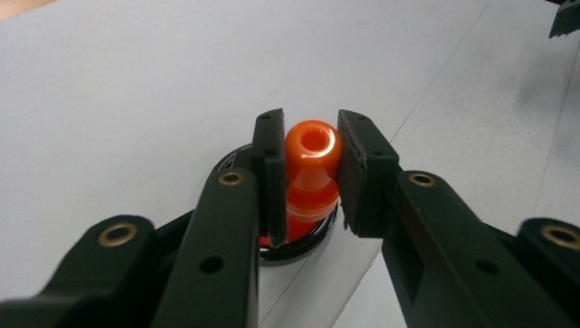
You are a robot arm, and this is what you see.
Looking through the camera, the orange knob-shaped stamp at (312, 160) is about 0.098 m away.
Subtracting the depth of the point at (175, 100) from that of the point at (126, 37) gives 0.033 m.
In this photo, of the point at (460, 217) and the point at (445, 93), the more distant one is the point at (445, 93).
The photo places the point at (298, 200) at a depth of 0.107 m.
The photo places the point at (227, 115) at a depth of 0.197 m.
